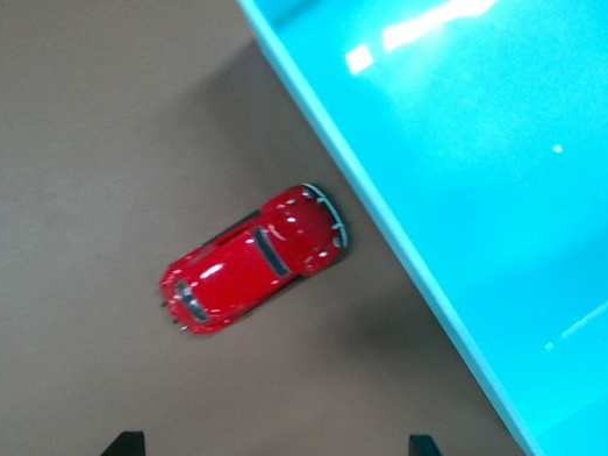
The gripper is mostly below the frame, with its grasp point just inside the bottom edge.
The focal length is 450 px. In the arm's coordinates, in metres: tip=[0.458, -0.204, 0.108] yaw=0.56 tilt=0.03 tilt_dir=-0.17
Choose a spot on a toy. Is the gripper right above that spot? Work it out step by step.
Toy: pixel (283, 243)
Spot straight below the gripper: (286, 351)
Gap right in the picture ~ -0.001 m
Gap up in the picture ~ 0.069 m
Picture right, in the arm's axes = (cos(yaw), sin(yaw)) = (cos(0.56), sin(0.56)) = (0.847, 0.531)
Picture up, in the arm's axes = (-sin(yaw), cos(yaw)) = (-0.531, 0.847)
Move = gap right * picture right + gap up * picture up = -0.001 * (0.847, 0.531) + 0.069 * (-0.531, 0.847) = (-0.037, 0.058) m
New position = tip + move = (0.458, -0.204) + (-0.037, 0.058) = (0.421, -0.146) m
Distance to move = sqrt((-0.037)**2 + 0.058**2) = 0.069 m
Lined up (within 0.02 m)? 0.069 >= 0.02, so no
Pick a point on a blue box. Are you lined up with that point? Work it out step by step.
Blue box: pixel (502, 133)
Spot straight below the gripper: (286, 351)
Gap right in the picture ~ 0.128 m
Gap up in the picture ~ 0.130 m
Picture right, in the arm's axes = (cos(yaw), sin(yaw)) = (cos(0.56), sin(0.56)) = (0.847, 0.531)
Picture up, in the arm's axes = (-sin(yaw), cos(yaw)) = (-0.531, 0.847)
Move = gap right * picture right + gap up * picture up = 0.128 * (0.847, 0.531) + 0.130 * (-0.531, 0.847) = (0.039, 0.178) m
New position = tip + move = (0.458, -0.204) + (0.039, 0.178) = (0.497, -0.026) m
Distance to move = sqrt(0.039**2 + 0.178**2) = 0.182 m
Lined up (within 0.02 m)? 0.182 >= 0.02, so no
